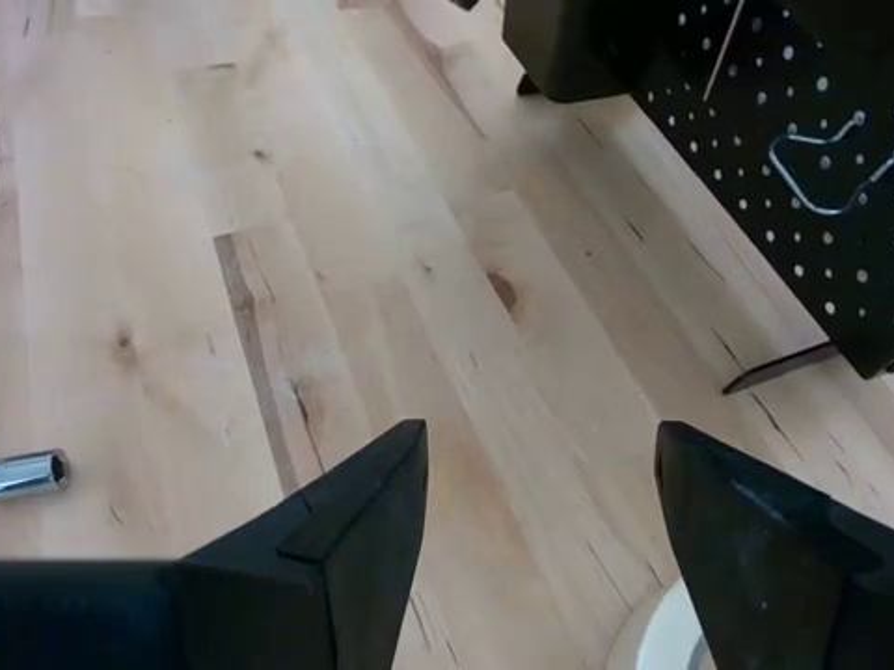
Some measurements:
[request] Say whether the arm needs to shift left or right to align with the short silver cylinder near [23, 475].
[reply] left
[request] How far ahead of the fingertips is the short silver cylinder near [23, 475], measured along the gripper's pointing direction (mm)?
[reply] 104
